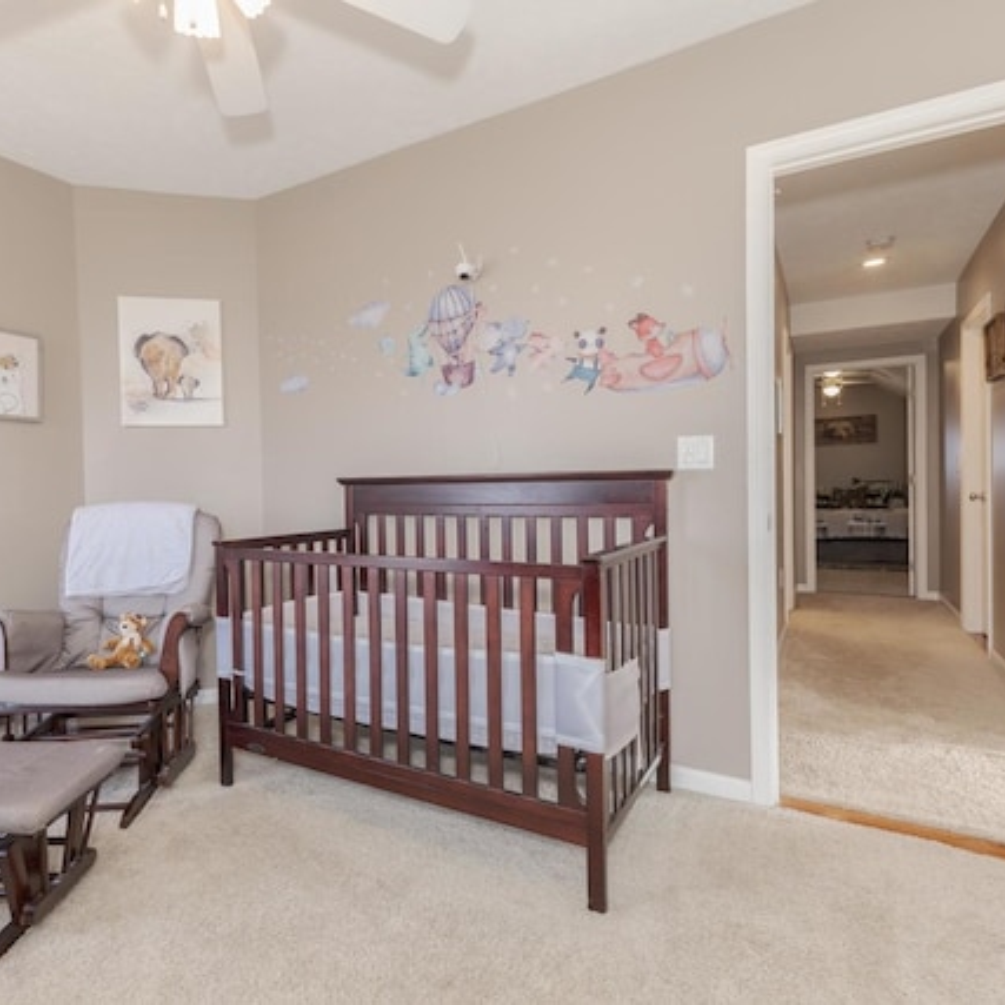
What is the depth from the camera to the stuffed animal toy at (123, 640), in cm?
247.4
